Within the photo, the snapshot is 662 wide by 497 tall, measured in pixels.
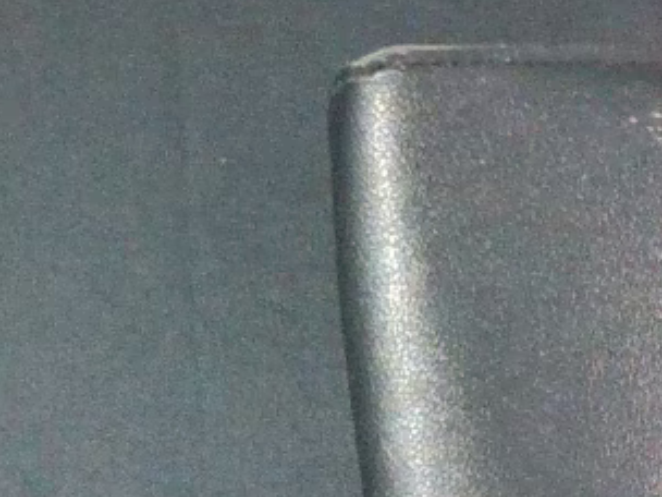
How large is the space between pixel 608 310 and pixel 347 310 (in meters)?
0.042

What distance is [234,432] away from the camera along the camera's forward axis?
24.8 centimetres

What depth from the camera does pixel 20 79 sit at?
0.891 feet

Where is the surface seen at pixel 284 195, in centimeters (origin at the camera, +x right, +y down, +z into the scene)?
(-0.9, -1.1, 26.2)

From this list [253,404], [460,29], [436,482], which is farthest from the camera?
[460,29]

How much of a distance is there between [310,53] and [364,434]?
8.9 cm

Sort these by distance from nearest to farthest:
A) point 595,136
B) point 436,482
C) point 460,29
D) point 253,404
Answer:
point 436,482
point 595,136
point 253,404
point 460,29

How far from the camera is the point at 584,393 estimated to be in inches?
8.31

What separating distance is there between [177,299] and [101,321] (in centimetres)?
1.6

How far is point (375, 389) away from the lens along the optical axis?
214 mm

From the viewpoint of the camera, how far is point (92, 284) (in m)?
0.258

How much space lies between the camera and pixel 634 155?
226 millimetres

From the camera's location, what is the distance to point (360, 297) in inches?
8.61

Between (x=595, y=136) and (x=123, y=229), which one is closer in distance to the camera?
(x=595, y=136)

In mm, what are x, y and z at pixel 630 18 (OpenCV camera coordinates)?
(58, -45, 270)

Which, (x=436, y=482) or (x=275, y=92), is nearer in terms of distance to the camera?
(x=436, y=482)

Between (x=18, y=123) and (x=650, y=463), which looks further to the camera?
(x=18, y=123)

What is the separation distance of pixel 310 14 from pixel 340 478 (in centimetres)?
9.5

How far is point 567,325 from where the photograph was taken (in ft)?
0.702

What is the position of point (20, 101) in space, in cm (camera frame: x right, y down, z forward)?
(-6.4, -3.0, 27.0)

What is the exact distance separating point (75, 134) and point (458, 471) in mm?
111

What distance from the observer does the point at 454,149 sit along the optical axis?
0.220m
